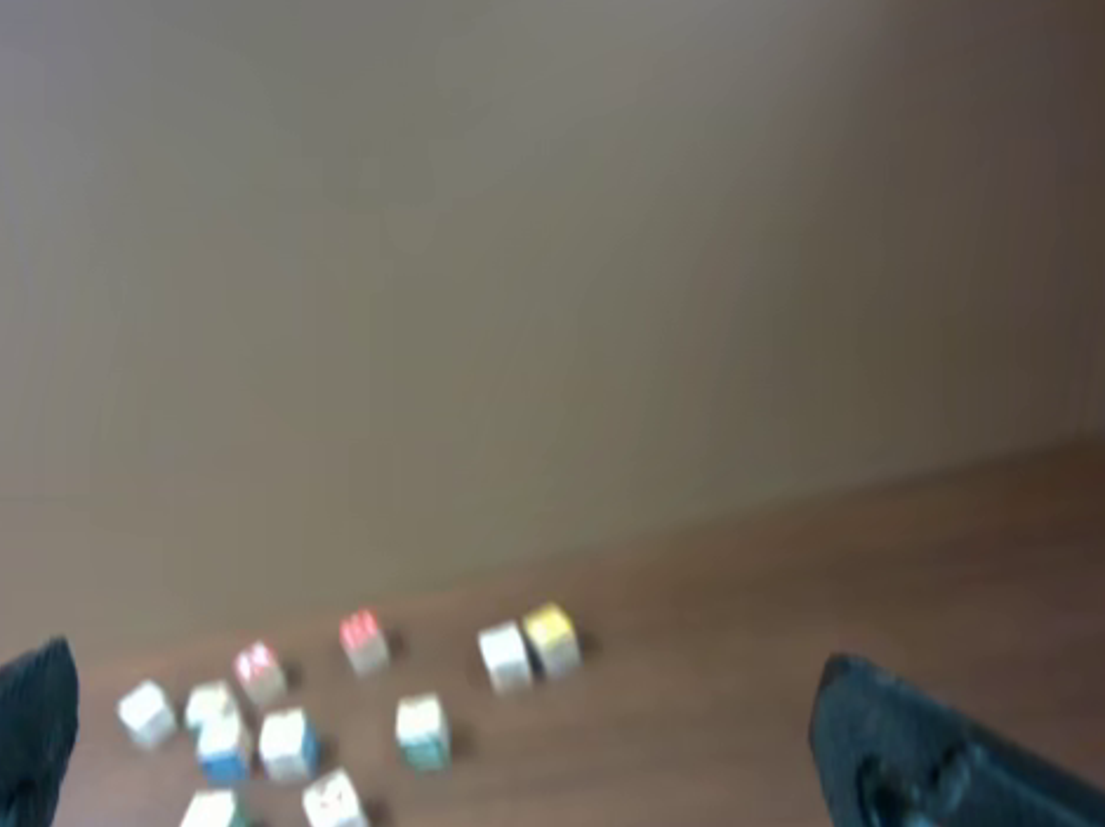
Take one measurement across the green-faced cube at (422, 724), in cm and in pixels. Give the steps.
Physical span ≈ 4.9 cm
Opposite edges: (422, 696), (422, 769)
Span in pixels = 769 - 696 = 73 px
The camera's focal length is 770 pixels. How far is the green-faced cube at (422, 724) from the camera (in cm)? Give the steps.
Depth = focal length × physical span / span in pixels = 770 × 4.9 / 73 = 51.7 cm
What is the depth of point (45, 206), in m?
0.549
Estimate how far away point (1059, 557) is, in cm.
55.2
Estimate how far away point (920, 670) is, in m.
0.501
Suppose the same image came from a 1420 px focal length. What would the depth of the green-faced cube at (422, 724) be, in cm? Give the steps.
Depth = focal length × physical span / span in pixels = 1420 × 4.9 / 73 = 95.3 cm
